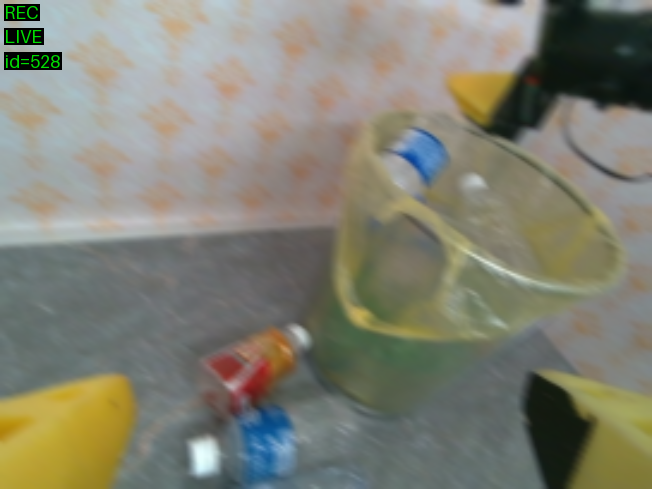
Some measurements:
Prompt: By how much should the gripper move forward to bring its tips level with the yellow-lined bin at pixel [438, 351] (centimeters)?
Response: 21.8

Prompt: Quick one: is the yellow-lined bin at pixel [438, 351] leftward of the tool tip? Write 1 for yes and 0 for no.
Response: 0

